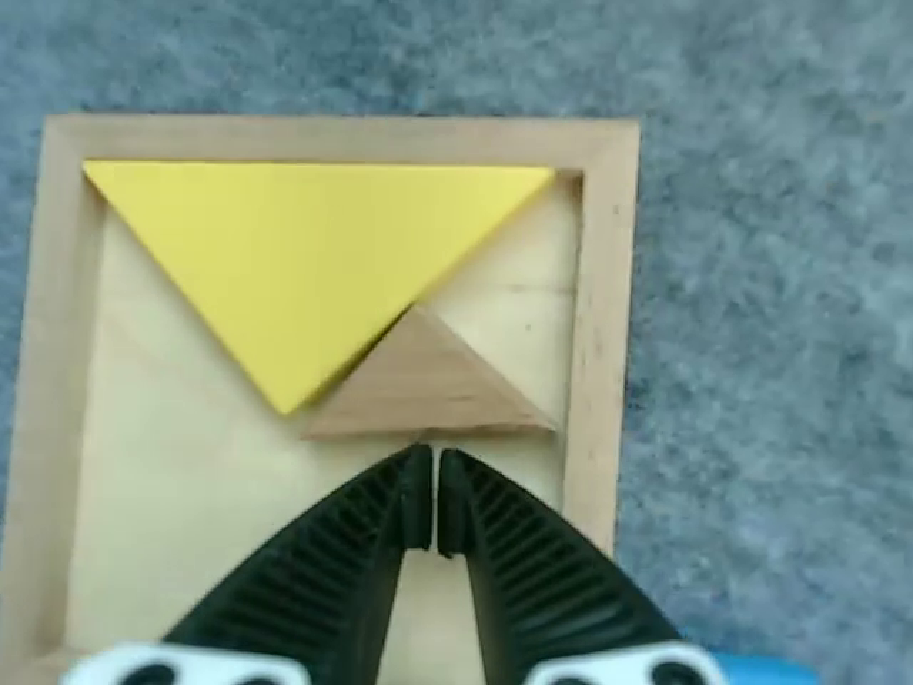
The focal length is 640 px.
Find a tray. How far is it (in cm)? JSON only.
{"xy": [607, 284], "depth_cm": 11.6}
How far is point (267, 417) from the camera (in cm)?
13.0
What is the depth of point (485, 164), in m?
0.119
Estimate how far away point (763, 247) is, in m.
0.120
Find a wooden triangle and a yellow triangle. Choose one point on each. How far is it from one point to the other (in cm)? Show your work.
Wooden triangle: pixel (427, 384), depth ≈ 12.2 cm
Yellow triangle: pixel (300, 241), depth ≈ 12.3 cm
Offset across the image ≈ 3.6 cm
Depth offset = 12.3 - 12.2 = 0.1 cm
Distance = sqrt(offset across the image^2 + depth offset^2) = sqrt(3.6^2 + 0.1^2) = 3.6 cm
